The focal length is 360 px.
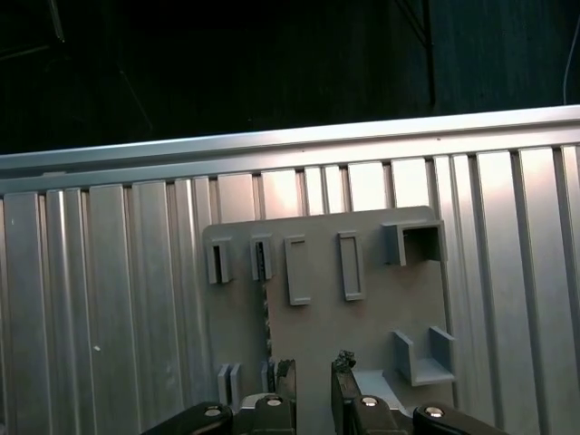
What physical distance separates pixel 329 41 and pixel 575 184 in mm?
1044

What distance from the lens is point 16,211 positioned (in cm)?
32.6

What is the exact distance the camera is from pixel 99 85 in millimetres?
1185

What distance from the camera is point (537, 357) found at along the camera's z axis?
1.054ft

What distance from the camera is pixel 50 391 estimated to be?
0.32 m

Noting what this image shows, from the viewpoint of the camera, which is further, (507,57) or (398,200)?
(507,57)

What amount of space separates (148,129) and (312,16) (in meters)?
0.66

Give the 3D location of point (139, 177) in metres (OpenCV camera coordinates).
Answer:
(-0.137, -0.042, 0.328)

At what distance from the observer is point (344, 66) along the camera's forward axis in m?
1.19

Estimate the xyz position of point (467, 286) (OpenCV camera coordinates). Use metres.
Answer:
(0.162, 0.058, 0.324)

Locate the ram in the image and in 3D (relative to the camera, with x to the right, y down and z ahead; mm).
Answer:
(265,317), at (-21, 83, 313)

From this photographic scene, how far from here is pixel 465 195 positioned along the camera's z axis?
0.33 meters

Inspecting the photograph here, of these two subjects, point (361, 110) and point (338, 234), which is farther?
point (361, 110)

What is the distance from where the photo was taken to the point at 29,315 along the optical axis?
0.32m

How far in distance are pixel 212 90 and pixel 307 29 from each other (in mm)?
378

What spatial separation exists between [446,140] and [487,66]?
1.10m

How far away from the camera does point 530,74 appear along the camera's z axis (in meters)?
1.20
